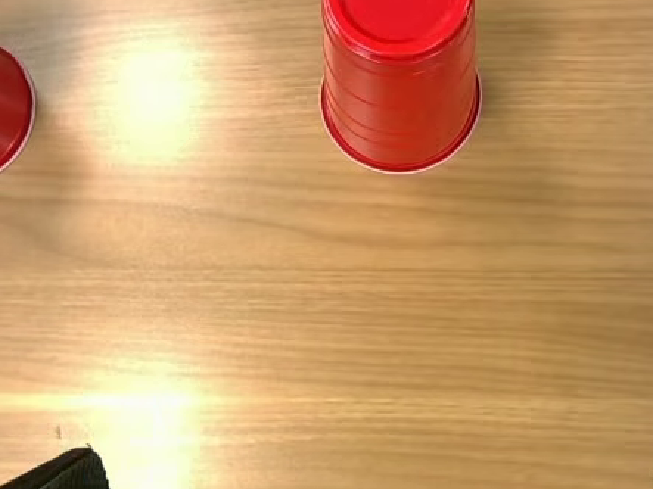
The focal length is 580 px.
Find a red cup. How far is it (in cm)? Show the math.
Position in the image: (400, 93)
Opposite edges: (325, 45), (473, 45)
Size in pixels = 473 − 325 = 148 px
Actual size ≈ 6.7 cm
Distance from the camera = focal length × actual size / size in pixels = 580 × 6.7 / 148 = 26.3 cm
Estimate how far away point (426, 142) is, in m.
0.31
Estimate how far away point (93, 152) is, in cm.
35.2
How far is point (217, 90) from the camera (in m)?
0.35
